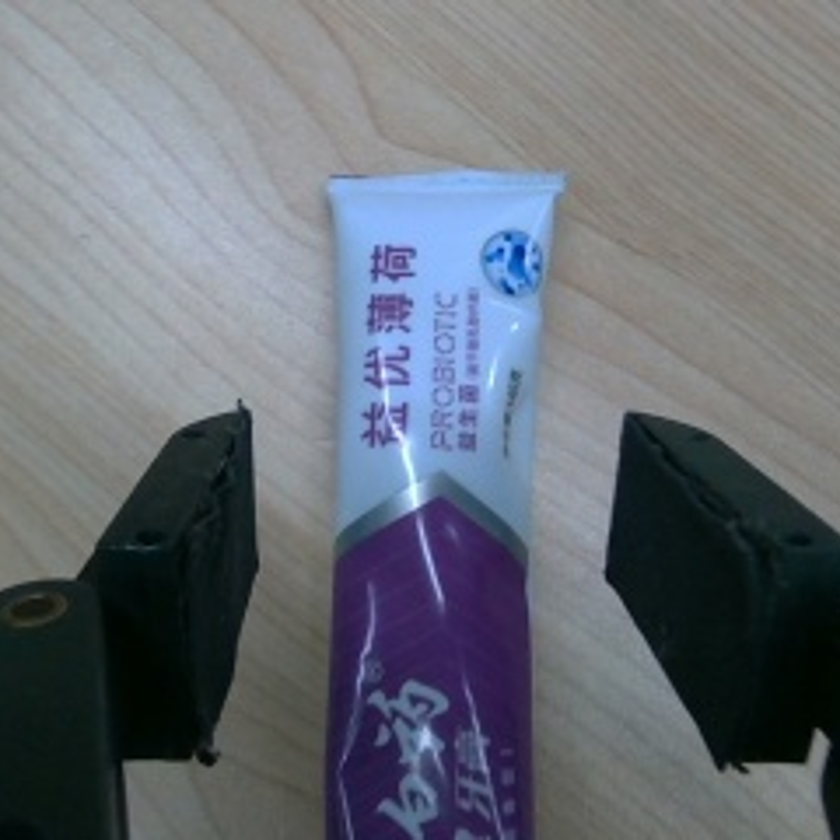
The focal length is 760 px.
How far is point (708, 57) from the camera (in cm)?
16.4
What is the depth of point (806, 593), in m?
0.07
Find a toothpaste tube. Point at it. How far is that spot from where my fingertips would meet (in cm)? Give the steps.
Where the fingertips would meet: at (429, 463), depth: about 11.2 cm
Toothpaste tube: at (446, 232), depth: about 14.0 cm
Forward = object depth - fingertip depth = 14.0 - 11.2 = 2.8 cm
Right of the fingertips: about 0.5 cm
Down from the fingertips: about -4.1 cm
Distance = sqrt(forward^2 + right^2 + down^2) = sqrt(2.8^2 + 0.5^2 + (-4.1)^2) = 5.0 cm
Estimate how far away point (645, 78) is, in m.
0.16
